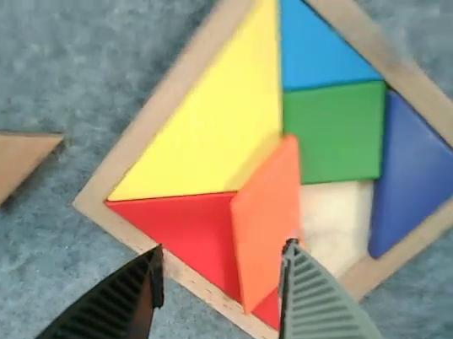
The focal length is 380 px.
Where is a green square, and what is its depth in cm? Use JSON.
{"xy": [336, 121], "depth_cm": 13.5}
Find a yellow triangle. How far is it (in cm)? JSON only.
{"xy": [223, 131], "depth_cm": 13.9}
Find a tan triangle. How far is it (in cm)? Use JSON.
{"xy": [8, 156], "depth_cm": 14.7}
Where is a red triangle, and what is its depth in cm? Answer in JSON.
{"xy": [191, 225], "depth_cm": 15.3}
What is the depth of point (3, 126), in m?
0.150
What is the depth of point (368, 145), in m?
0.138
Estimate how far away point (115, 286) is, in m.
0.108
